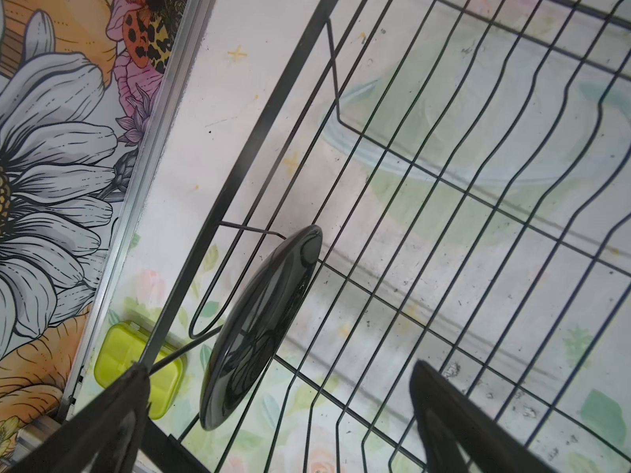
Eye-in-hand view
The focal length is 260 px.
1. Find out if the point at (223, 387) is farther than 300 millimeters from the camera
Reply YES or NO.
NO
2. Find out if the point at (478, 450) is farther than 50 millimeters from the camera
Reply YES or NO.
YES
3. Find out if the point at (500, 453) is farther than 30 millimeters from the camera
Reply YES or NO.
YES
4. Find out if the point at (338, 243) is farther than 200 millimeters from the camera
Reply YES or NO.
YES
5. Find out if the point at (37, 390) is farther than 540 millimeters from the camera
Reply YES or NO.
NO
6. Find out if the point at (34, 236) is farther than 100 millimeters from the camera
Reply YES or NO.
YES
